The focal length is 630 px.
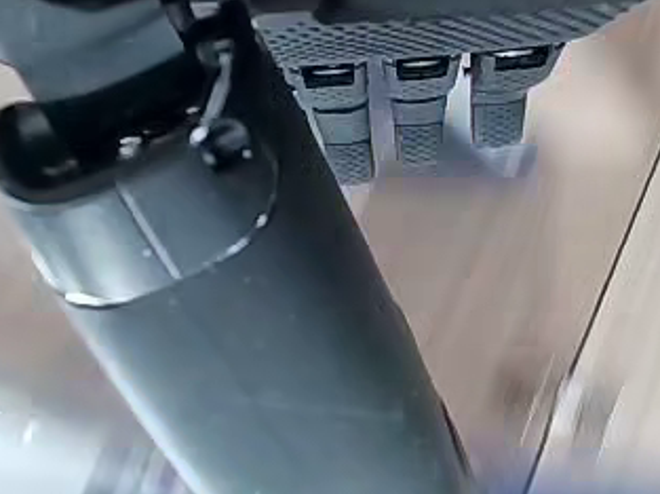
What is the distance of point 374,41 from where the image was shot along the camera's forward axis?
8.8 centimetres

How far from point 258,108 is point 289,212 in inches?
0.45

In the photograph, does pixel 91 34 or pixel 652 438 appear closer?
pixel 91 34

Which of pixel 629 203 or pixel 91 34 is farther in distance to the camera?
pixel 629 203

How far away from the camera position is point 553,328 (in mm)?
527

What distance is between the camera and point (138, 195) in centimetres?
6.1

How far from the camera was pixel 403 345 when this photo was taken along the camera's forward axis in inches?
3.41

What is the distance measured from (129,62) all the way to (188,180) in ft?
0.041

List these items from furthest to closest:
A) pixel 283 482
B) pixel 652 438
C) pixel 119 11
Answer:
pixel 652 438 → pixel 283 482 → pixel 119 11

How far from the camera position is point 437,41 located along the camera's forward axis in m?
0.090

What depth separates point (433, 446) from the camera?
93mm

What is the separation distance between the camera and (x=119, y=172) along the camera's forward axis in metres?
0.060

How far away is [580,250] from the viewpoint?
538 millimetres

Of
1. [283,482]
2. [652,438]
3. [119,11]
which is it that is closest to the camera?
[119,11]

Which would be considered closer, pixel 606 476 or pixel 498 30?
pixel 498 30

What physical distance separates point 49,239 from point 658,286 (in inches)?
20.31

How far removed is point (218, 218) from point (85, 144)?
0.051 ft

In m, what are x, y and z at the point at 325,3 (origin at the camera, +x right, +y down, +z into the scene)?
(0.000, -0.025, 0.065)

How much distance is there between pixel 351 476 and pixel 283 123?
0.157 ft

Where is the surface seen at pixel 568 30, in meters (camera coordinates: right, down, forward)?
(0.032, -0.029, 0.086)

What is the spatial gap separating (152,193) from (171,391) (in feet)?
0.078

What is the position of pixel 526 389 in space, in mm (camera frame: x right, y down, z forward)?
(160, 116, 519)

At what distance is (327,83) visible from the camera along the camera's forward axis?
109 millimetres
